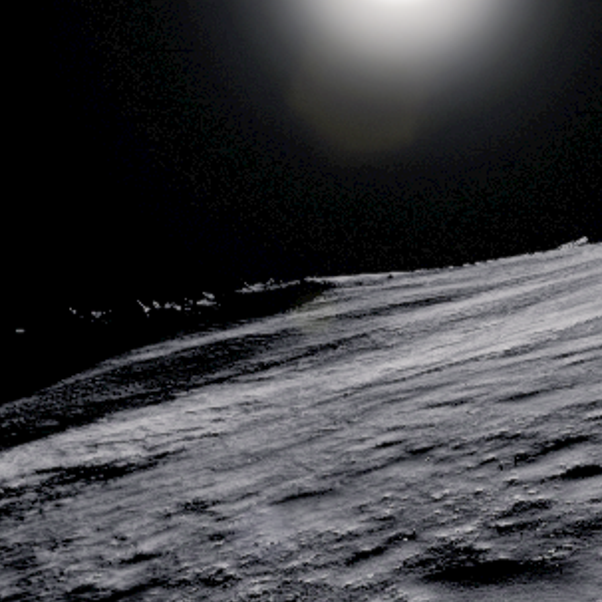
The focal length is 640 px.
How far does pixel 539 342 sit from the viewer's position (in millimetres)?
15683

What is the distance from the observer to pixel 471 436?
8.68 metres

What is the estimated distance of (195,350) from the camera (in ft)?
170

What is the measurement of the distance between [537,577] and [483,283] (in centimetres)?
5659

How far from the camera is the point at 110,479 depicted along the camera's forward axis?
16574 millimetres

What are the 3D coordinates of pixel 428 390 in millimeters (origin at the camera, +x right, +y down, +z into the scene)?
(2778, 2052, 13858)

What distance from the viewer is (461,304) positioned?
4130cm

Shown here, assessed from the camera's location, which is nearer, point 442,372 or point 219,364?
point 442,372

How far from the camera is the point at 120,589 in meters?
7.36

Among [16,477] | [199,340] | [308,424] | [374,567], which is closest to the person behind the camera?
[374,567]

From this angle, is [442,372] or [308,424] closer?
[308,424]

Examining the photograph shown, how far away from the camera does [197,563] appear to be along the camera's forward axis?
23.8 feet

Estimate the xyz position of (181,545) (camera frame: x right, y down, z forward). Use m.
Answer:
(-1.63, 3.35, 8.18)

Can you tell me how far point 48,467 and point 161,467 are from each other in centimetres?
882

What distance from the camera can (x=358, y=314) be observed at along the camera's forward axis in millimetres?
52125

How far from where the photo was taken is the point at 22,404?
152 feet

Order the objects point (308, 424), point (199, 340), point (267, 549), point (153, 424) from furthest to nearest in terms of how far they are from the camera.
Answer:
point (199, 340), point (153, 424), point (308, 424), point (267, 549)

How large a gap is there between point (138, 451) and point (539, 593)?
1807cm

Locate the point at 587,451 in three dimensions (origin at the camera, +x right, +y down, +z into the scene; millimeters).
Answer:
(3009, 1626, 6563)

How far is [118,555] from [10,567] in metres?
3.25

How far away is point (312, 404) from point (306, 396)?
2751 mm

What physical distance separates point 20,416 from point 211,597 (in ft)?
131

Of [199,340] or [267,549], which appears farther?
[199,340]
